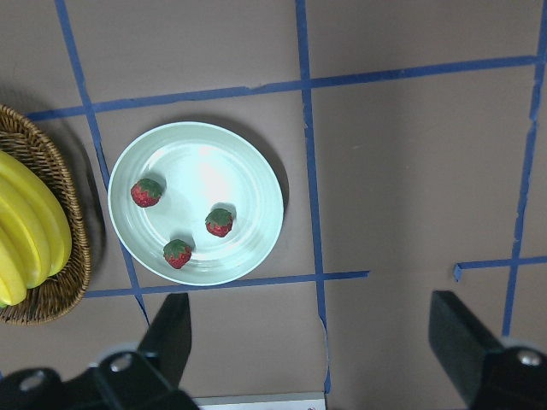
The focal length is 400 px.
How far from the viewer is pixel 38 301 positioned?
1.655 ft

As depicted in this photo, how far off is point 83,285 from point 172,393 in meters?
0.449

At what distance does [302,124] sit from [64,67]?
10.19 inches

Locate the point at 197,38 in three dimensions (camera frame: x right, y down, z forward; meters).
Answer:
(-0.085, -0.169, 0.406)

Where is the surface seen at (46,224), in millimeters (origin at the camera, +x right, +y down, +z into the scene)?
(-256, 22, 436)

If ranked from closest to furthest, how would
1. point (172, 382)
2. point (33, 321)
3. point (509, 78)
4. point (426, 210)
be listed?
point (172, 382) → point (509, 78) → point (426, 210) → point (33, 321)

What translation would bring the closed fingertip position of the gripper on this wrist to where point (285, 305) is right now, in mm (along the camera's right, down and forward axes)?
(-4, 93, 359)

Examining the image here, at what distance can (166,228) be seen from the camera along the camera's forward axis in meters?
0.477

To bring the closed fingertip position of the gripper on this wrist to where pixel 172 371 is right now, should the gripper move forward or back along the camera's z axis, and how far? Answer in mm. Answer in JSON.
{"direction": "back", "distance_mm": 40}

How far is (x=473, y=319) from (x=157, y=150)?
383mm

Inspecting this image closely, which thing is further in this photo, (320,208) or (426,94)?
(320,208)

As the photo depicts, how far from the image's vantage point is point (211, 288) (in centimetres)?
51.3

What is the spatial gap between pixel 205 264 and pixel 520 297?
0.397 metres

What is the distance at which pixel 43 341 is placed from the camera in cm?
55.3

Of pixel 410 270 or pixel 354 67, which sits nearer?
pixel 354 67

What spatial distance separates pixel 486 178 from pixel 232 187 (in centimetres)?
28.7

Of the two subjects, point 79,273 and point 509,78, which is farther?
point 79,273

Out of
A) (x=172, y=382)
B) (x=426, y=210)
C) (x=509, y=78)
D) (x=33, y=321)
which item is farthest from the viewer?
(x=33, y=321)

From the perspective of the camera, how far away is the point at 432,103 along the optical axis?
16.57 inches

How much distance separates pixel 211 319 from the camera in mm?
530

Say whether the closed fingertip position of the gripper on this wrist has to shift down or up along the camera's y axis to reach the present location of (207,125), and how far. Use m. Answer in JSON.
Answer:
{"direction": "up", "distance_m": 0.119}

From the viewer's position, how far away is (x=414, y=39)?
15.73 inches

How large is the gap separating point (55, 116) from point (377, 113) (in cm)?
35.2

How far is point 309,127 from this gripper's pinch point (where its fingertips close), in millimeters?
302

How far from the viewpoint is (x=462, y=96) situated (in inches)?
16.43

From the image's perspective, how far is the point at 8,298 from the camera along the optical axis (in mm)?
417

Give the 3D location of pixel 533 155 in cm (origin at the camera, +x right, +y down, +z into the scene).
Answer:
(27.9, -5.3, 43.7)
